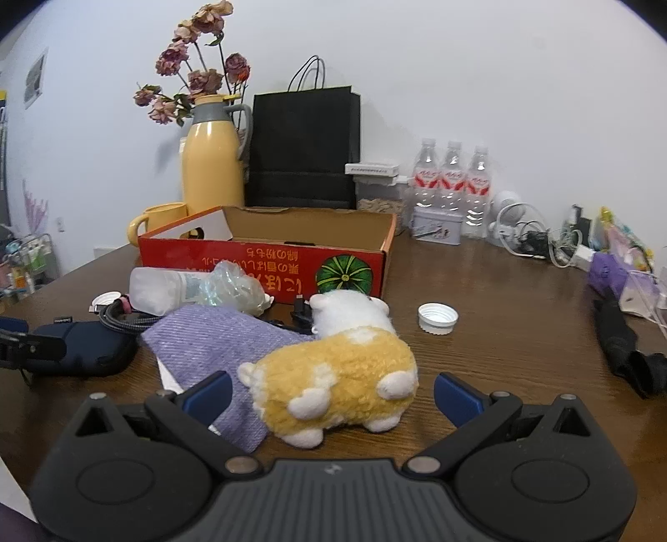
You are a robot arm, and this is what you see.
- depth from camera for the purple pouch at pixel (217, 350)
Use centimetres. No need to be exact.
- Depth: 18 cm.
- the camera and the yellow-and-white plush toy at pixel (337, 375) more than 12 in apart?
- nope
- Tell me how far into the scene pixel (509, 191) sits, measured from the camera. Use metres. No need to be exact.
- It's about 0.61 m away.
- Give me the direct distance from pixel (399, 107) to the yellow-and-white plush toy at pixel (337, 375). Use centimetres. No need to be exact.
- ~71 cm
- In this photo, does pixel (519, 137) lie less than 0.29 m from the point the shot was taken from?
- nope
